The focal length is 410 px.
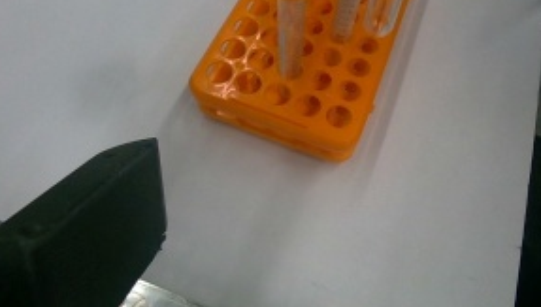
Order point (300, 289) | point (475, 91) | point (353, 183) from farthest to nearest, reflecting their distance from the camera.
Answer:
1. point (475, 91)
2. point (353, 183)
3. point (300, 289)

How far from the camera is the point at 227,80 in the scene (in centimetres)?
30.2

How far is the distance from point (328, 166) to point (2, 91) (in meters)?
0.265

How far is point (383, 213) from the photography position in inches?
11.71

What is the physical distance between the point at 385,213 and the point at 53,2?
34.5cm

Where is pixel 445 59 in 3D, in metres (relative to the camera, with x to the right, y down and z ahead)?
(0.159, -0.085, 0.350)

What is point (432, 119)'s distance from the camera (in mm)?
327

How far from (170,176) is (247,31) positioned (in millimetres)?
124

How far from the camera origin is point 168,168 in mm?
316

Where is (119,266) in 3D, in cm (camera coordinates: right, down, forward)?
(-2.7, 2.0, 7.9)

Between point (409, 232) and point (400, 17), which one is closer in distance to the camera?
point (409, 232)

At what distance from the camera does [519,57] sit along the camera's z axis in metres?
0.349

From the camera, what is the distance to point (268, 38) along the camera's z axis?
1.005 feet

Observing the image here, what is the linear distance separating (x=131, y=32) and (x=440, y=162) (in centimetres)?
28.6

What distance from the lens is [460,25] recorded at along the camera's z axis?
1.197 ft

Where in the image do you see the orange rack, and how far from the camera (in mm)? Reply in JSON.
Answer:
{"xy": [306, 102], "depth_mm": 287}

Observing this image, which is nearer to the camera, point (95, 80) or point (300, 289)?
point (300, 289)

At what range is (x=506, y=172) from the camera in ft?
1.004
